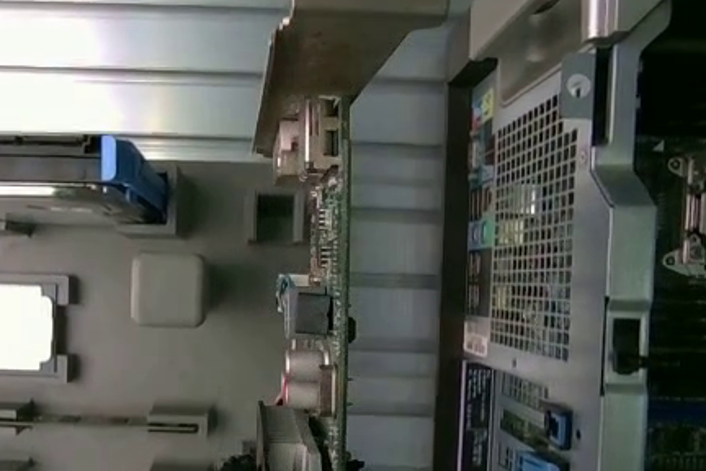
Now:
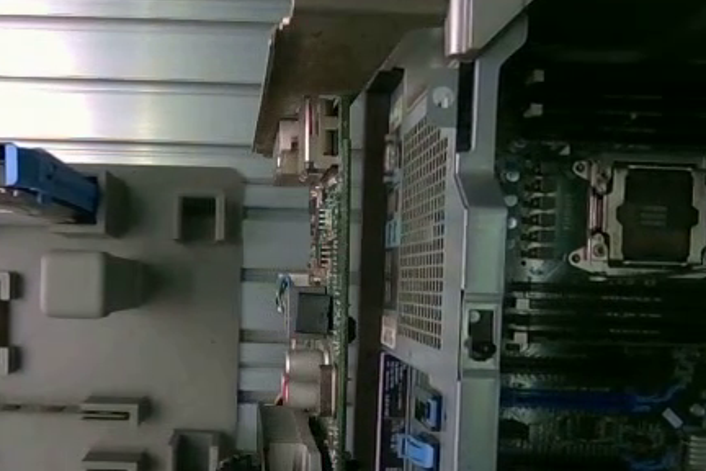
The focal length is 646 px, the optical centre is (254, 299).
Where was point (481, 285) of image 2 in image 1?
[627, 291]
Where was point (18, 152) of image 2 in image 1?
[117, 145]
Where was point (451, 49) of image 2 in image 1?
[590, 33]
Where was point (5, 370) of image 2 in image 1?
[64, 379]
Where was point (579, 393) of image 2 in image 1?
[673, 403]
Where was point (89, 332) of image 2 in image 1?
[151, 340]
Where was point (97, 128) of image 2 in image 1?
[159, 122]
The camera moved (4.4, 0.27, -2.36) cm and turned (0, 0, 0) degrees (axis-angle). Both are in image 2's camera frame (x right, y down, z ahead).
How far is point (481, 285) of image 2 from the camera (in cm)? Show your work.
In image 1: (627, 291)
Lens distortion: small
With the camera's turn undone = (627, 291) rotated by (0, 0, 0) degrees = (627, 291)
Shift in x = 627 - 481 = 146 px
Pixels from centre = 627 - 254 = 373 px
Depth = (focal length * move right - pixels from centre * move ahead) / shift = (646 * 4.4 - 373 * (-2.36)) / 146 = (2842.4 - (-880.28)) / 146 = 3722.68 / 146 = 25.5 cm
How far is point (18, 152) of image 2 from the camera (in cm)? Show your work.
In image 1: (117, 145)
Lens distortion: small
With the camera's turn undone = (117, 145) rotated by (0, 0, 0) degrees = (117, 145)
Shift in x = 117 - 18 = 99 px
Pixels from centre = 117 - 254 = -137 px
Depth = (focal length * move right - pixels from centre * move ahead) / shift = (646 * 4.4 - (-137) * (-2.36)) / 99 = (2842.4 - 323.32) / 99 = 2519.08 / 99 = 25.4 cm
